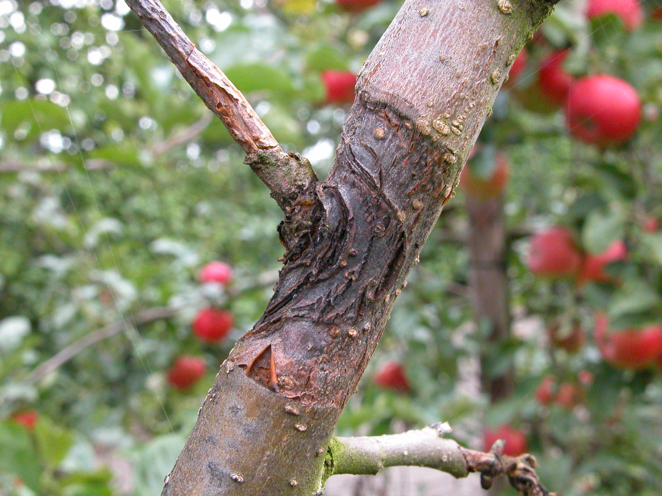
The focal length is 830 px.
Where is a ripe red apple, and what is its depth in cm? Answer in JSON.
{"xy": [602, 110], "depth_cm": 78.8}
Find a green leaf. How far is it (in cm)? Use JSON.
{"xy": [261, 80], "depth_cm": 77.6}
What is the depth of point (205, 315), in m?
0.977
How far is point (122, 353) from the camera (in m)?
1.041
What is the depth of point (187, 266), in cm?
107.3
